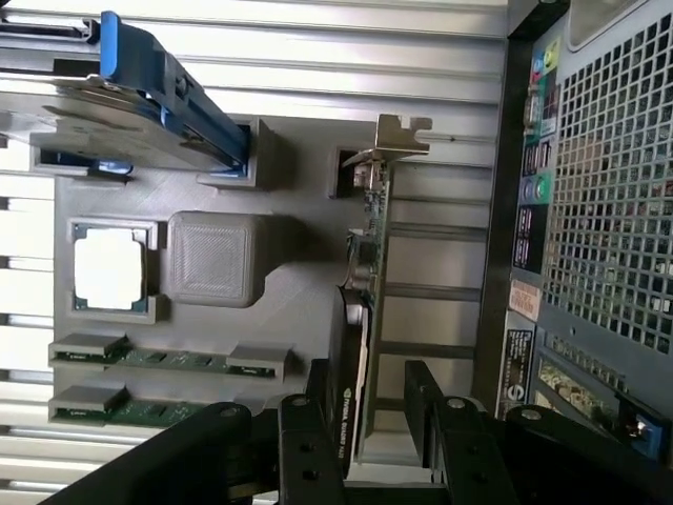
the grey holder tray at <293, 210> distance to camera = 0.262 m
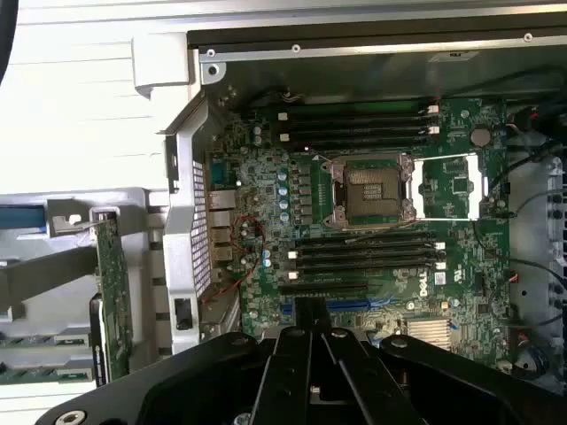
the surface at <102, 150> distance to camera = 0.374 m
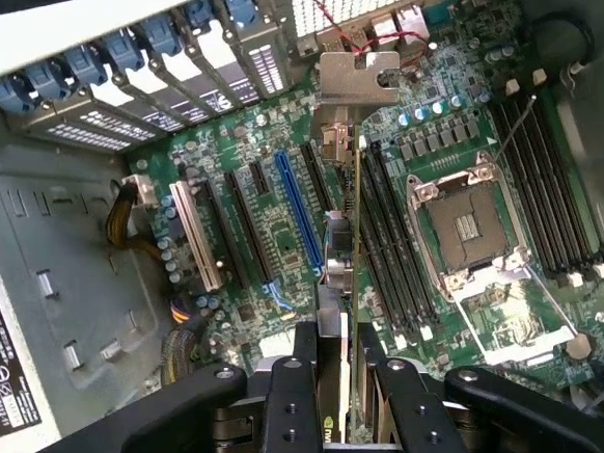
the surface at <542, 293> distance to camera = 0.308 m
